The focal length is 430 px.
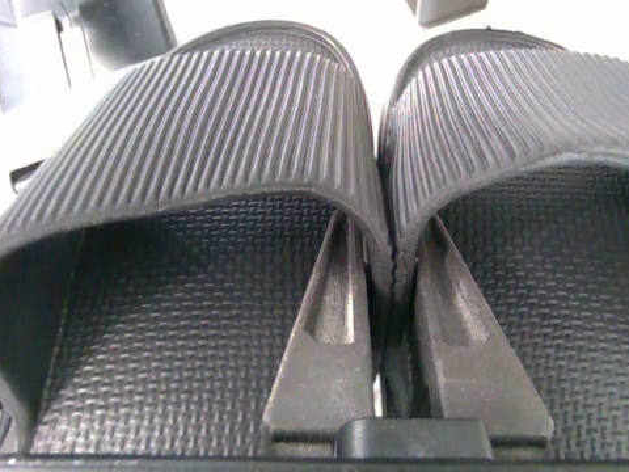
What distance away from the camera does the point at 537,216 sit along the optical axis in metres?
0.119

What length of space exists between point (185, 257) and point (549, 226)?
104 mm

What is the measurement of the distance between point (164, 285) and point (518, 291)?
92 mm

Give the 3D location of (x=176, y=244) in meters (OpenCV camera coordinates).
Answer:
(-0.038, 0.002, 0.123)

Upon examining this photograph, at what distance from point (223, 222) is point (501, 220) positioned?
3.11 inches

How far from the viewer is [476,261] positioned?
11.2 centimetres

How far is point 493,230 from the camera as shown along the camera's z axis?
117 millimetres

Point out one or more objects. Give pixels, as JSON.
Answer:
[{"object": "black ribbed slippers", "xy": [250, 144]}]

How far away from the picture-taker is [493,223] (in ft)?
0.385

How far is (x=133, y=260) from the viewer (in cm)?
11.4

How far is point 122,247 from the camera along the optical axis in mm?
115

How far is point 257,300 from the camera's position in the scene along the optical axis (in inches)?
4.43

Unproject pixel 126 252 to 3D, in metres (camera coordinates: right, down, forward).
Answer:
(-0.048, 0.004, 0.115)

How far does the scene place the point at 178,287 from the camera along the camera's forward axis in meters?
0.116
